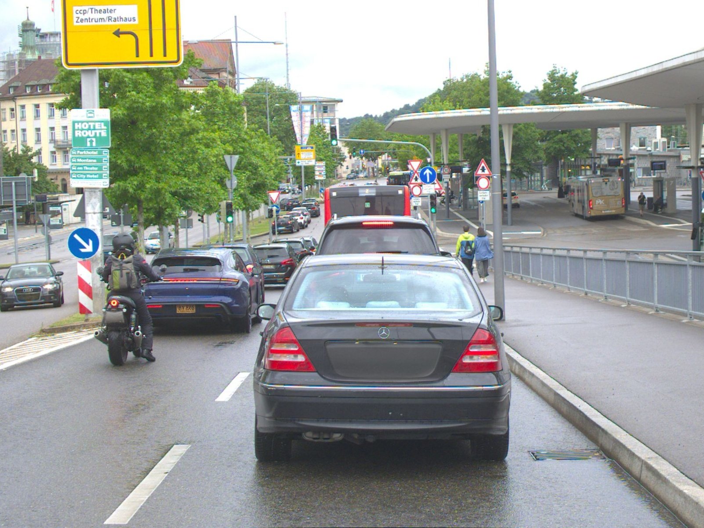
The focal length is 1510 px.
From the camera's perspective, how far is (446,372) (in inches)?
360

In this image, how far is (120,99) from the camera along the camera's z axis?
129 feet

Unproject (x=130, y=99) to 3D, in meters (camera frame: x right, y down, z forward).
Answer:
(-5.79, -4.27, 39.43)

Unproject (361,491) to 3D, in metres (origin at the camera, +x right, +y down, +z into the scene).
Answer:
(0.06, 1.38, 9.21)

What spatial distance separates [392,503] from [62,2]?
22137 millimetres

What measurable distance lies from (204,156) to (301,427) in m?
40.3

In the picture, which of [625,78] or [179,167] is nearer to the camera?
[179,167]

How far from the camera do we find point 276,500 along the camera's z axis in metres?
8.89

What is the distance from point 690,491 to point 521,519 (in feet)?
3.07

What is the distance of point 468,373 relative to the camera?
30.5 feet

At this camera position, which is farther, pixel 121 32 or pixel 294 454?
pixel 121 32

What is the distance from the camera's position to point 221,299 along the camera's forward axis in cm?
2366

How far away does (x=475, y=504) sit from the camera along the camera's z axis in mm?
8863

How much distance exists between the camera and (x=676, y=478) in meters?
8.62

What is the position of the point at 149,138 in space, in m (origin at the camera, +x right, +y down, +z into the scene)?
(-5.31, -3.27, 39.66)

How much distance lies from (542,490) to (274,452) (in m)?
1.84

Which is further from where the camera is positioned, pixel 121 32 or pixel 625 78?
pixel 625 78

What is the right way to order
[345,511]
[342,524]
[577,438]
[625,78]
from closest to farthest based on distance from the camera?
[342,524] → [345,511] → [577,438] → [625,78]

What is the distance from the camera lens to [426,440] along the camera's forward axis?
9.19m

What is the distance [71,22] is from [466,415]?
21126 mm

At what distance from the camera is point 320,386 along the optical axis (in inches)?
361

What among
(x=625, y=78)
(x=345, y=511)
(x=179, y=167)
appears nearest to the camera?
(x=345, y=511)

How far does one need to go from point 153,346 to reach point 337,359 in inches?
383
